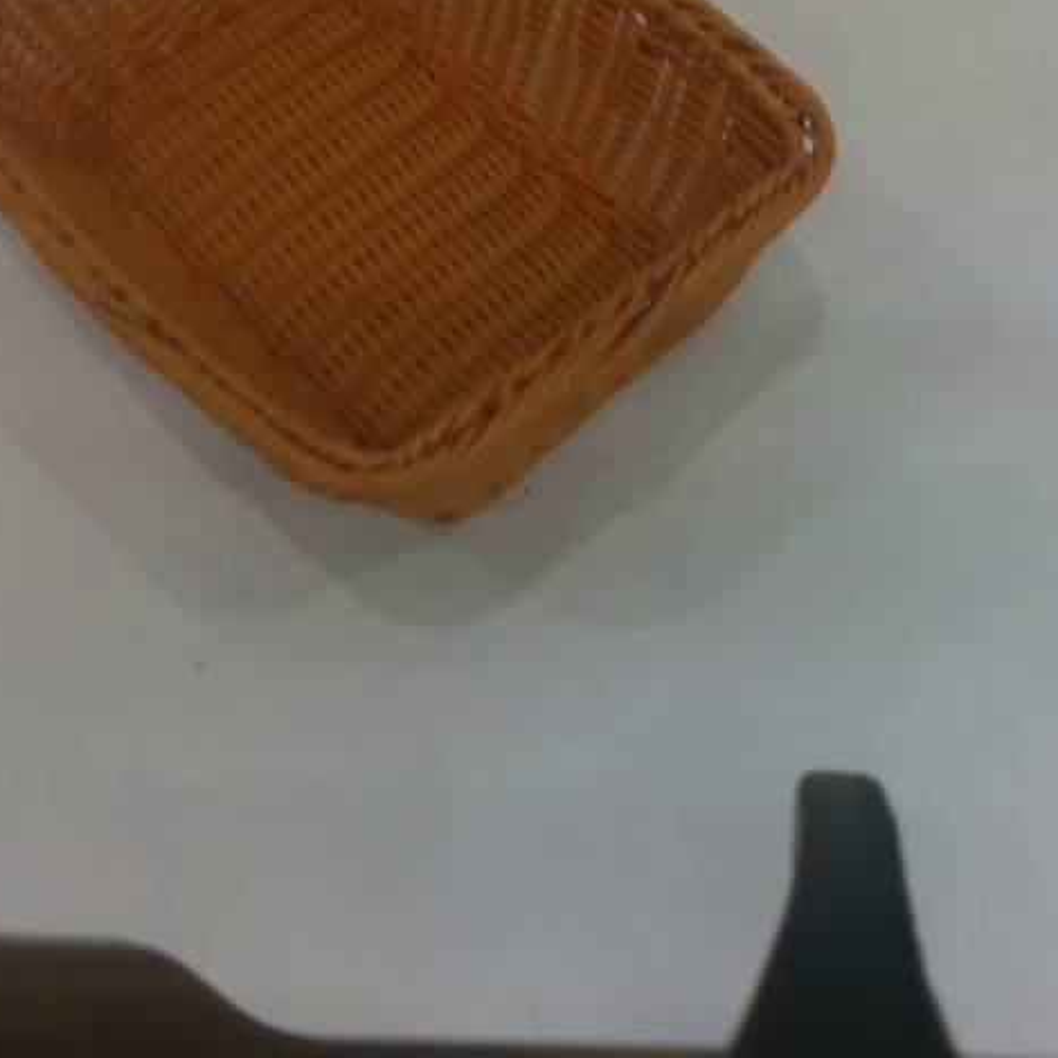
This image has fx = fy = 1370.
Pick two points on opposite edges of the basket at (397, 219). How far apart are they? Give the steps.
Actual span ≈ 20.5 cm
Edges: (34, 249), (759, 249)
Span in the image = 759 - 34 = 725 px
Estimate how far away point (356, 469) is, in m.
0.342
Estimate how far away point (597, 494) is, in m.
0.457
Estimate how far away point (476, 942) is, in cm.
39.9
